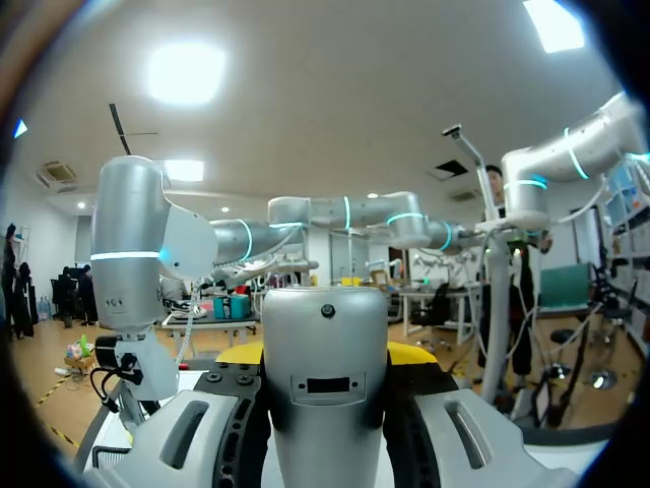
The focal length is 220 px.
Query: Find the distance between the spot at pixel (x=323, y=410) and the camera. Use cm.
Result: 6.5 centimetres.
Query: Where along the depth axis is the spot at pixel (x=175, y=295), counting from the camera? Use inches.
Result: I'd say 118.4 inches.
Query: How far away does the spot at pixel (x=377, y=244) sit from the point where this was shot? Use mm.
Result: It's 5627 millimetres away.
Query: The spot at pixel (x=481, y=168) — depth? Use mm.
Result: About 776 millimetres.
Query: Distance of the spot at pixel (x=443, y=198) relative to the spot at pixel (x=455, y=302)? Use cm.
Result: They're about 237.5 centimetres apart.
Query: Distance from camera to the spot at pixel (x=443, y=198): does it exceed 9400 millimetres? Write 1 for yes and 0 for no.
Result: 0
